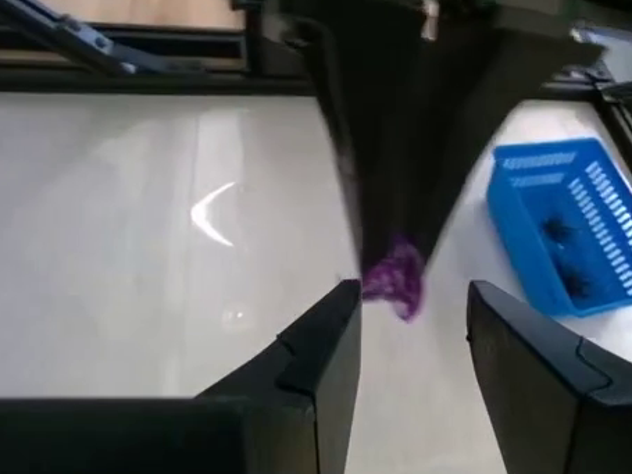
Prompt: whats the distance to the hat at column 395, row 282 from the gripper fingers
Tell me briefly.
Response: The hat at column 395, row 282 is 0.016m away.

